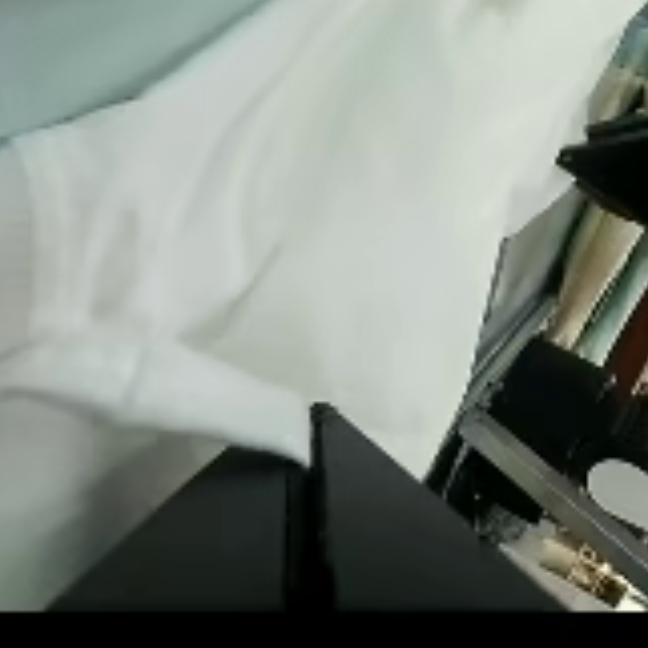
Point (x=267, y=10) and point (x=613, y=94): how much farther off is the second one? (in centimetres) Around 43.6 cm
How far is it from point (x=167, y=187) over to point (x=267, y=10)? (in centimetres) Around 4.9 cm
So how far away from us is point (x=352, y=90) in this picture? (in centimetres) Around 28.9 cm
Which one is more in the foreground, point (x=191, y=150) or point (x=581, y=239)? Point (x=191, y=150)
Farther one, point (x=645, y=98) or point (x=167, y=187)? Point (x=645, y=98)
